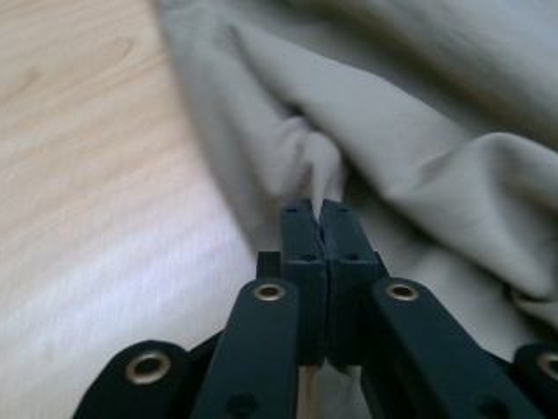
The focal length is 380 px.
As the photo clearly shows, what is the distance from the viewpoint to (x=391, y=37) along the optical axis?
0.161 m

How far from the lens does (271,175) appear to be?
0.123m

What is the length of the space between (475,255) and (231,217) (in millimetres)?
75

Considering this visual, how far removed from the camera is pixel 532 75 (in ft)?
0.458

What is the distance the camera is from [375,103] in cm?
14.1

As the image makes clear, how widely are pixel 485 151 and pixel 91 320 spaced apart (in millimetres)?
131

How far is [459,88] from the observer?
0.149 m

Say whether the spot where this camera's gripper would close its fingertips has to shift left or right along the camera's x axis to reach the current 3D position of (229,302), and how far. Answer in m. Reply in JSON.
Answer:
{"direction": "left", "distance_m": 0.024}

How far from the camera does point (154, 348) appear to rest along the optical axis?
0.062m

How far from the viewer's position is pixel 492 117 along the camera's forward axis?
148 millimetres

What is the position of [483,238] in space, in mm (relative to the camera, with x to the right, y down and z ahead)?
(57, 8, 106)

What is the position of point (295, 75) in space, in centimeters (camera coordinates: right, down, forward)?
(0.6, -5.2, 14.7)

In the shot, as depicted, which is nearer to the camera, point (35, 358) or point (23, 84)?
point (35, 358)

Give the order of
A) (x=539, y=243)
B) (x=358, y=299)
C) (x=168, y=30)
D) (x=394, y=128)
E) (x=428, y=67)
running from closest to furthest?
(x=358, y=299) → (x=539, y=243) → (x=394, y=128) → (x=428, y=67) → (x=168, y=30)

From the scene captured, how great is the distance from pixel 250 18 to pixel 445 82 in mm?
93

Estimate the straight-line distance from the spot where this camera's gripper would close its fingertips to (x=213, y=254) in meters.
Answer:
0.035

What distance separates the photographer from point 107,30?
176 mm

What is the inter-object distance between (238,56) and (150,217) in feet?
0.263

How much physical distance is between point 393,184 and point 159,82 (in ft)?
0.354

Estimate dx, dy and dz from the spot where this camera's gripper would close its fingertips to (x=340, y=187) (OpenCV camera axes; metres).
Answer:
(0.012, -0.015, 0.014)

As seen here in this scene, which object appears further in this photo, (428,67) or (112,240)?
(428,67)

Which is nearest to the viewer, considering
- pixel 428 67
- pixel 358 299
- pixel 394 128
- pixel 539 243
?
pixel 358 299

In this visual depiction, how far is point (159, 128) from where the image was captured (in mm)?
151

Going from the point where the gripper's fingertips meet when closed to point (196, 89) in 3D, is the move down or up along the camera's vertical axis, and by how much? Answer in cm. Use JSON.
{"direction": "up", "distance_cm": 5.7}

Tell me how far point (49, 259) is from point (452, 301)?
126 millimetres

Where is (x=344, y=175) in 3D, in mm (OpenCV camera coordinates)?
(22, -12, 130)

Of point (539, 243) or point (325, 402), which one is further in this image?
point (539, 243)
